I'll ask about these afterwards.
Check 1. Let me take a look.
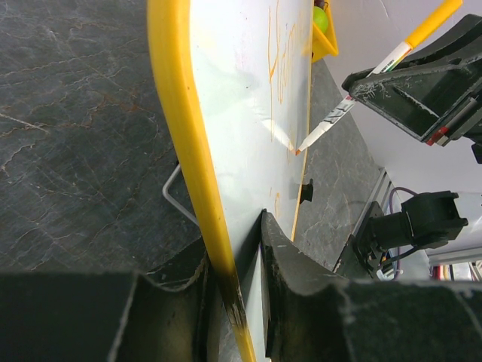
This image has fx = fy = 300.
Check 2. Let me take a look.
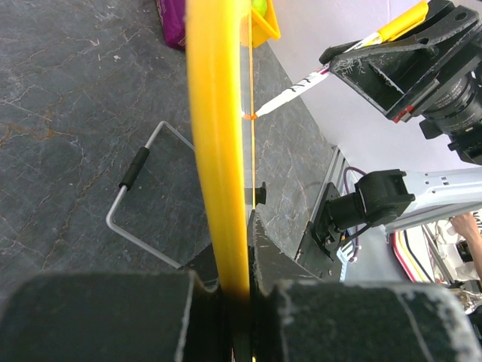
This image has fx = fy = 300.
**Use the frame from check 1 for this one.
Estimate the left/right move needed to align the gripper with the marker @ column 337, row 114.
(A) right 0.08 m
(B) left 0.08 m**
A

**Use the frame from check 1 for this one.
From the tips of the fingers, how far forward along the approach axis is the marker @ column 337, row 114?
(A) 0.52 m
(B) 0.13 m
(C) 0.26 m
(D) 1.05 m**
B

